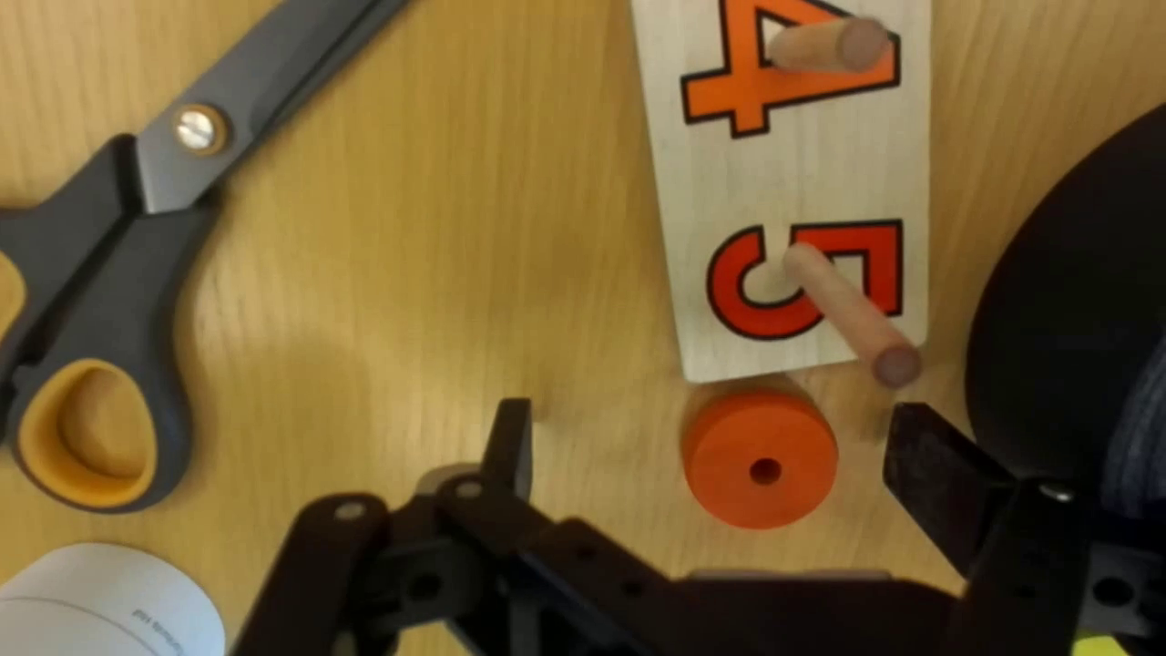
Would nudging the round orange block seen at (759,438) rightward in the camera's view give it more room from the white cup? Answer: yes
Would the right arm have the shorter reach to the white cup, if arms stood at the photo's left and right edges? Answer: no
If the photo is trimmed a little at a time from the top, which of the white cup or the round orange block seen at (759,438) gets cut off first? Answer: the round orange block
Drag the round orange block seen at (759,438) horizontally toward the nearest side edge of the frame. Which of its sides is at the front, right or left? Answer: right
